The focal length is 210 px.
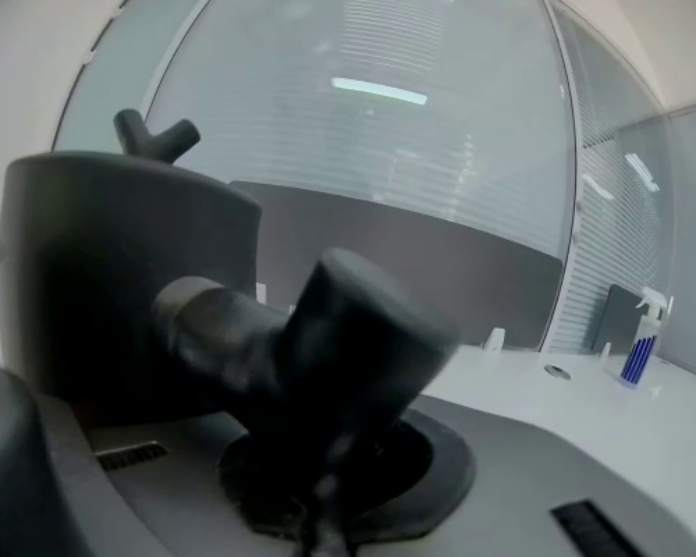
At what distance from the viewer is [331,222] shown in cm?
39.3

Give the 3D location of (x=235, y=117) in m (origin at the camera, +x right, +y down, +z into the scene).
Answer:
(-0.273, -0.387, 0.403)

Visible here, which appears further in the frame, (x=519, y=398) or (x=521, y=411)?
(x=519, y=398)

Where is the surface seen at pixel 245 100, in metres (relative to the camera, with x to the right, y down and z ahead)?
(-0.252, -0.431, 0.395)

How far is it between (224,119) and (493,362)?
83.2 centimetres

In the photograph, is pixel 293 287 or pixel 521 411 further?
pixel 293 287

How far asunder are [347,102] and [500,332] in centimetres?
63.2

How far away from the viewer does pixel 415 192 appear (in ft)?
1.383

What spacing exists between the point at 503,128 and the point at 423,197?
29.7 cm

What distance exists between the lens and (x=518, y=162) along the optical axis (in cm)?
39.2

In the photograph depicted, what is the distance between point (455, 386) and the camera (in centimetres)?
28.5

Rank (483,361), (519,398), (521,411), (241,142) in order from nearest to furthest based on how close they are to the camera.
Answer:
(521,411) → (519,398) → (483,361) → (241,142)

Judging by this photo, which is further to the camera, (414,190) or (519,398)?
(414,190)

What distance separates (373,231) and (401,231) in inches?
2.12

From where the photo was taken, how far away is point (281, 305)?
42.6 cm

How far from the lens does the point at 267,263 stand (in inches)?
16.20

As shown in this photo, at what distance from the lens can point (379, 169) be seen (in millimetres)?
417

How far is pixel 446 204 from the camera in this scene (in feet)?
1.384

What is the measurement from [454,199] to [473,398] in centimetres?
39.4

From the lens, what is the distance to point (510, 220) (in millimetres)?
419

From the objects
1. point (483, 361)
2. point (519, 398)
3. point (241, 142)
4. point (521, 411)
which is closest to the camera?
point (521, 411)

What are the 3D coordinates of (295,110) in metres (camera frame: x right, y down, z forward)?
(-0.122, -0.382, 0.400)

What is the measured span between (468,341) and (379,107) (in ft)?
1.864
